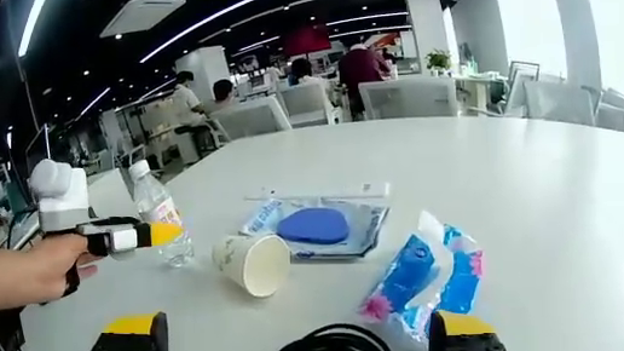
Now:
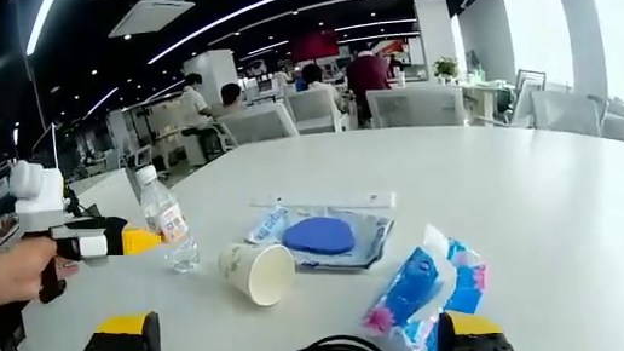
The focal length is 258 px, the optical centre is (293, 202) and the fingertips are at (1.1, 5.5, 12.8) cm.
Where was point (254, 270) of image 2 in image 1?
[248, 262]
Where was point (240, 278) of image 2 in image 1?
[234, 271]
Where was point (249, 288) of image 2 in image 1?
[244, 280]
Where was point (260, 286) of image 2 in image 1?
[255, 277]
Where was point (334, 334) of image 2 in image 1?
[331, 323]
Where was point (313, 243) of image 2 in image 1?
[308, 234]
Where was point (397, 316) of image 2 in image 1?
[394, 303]
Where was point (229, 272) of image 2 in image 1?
[223, 265]
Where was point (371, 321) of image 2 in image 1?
[368, 309]
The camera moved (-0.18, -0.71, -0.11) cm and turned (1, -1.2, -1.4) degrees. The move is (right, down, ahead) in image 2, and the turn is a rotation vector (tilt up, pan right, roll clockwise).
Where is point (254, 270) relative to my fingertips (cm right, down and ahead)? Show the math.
In image 1: (248, 262)
Lens distortion: small
With the camera's turn undone = (248, 262) rotated by (-1, 1.2, 1.4) degrees = (252, 265)
Shift in y = 265 − 270 = -5 px, too small to triangulate
Estimated depth ≈ 27.5 cm
Right of the camera ≈ -4.3 cm
Down from the camera ≈ 7.5 cm
From the fingertips = (right, down, depth) − fingertips = (-4.3, 7.5, 27.5) − (1.1, 5.5, 12.8) = (-5.4, 2.0, 14.7) cm
Between the fingers? no
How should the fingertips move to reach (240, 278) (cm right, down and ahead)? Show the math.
In image 1: (234, 271)
Lens distortion: small
With the camera's turn undone = (234, 271) rotated by (-1, 1.2, 1.4) degrees = (238, 274)
Shift in y = 274 − 278 = -4 px, too small to triangulate
Estimated depth ≈ 28.7 cm
Right of the camera ≈ -6.3 cm
Down from the camera ≈ 9.0 cm
From the fingertips = (right, down, depth) − fingertips = (-6.3, 9.0, 28.7) − (1.1, 5.5, 12.8) = (-7.4, 3.5, 15.9) cm
Between the fingers? no
